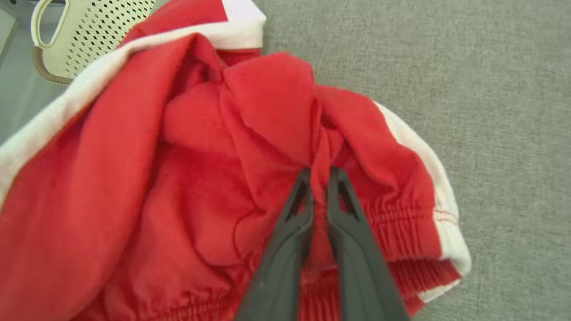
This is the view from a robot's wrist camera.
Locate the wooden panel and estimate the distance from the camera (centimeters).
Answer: Not in the image
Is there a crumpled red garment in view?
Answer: Yes
